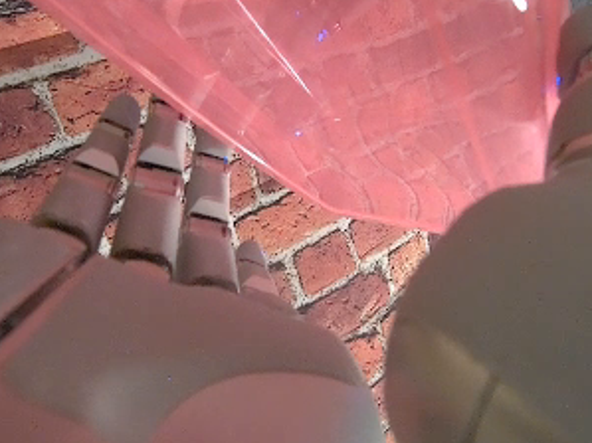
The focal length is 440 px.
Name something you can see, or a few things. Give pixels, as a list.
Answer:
- case [307, 14]

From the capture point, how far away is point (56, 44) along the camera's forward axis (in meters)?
0.416

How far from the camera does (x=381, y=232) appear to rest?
24.70 inches

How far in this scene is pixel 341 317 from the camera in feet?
1.938

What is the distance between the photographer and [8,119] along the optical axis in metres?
0.391

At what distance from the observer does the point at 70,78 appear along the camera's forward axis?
1.371ft

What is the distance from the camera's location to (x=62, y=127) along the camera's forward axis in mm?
412

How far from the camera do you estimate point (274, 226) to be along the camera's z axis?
549 millimetres

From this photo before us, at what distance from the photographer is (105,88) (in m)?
0.433
